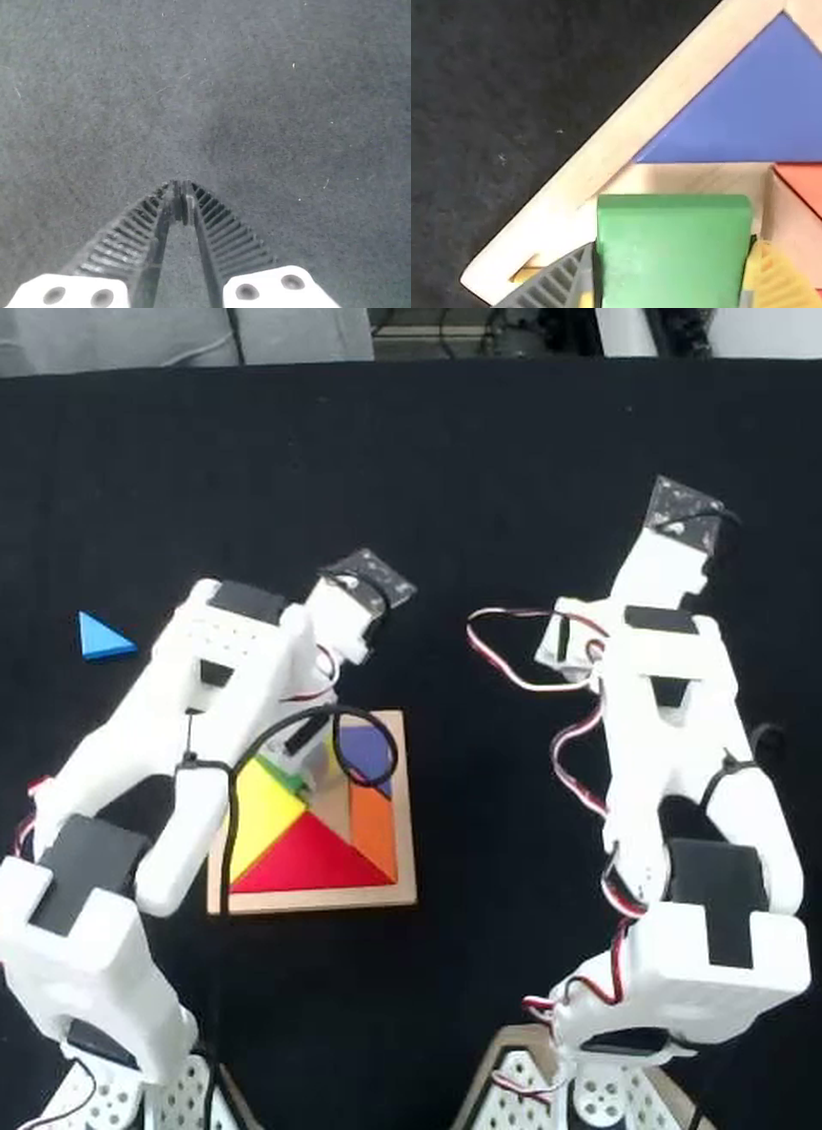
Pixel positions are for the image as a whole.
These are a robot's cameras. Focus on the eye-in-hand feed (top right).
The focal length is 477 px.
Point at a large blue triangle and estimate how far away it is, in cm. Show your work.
Position in the image: (778, 96)
Endpoints: (770, 23), (770, 161)
Apparent size = 161 - 23 = 138 px
True size ≈ 3.3 cm
Depth = focal length × true size / apparent size = 477 × 3.3 / 138 = 11.4 cm
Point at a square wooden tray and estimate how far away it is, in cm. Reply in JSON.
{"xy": [703, 60], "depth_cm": 10.9}
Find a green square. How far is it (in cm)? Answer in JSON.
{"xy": [672, 258], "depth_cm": 11.1}
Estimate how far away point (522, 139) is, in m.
0.123
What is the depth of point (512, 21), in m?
0.111
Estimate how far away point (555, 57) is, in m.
0.114
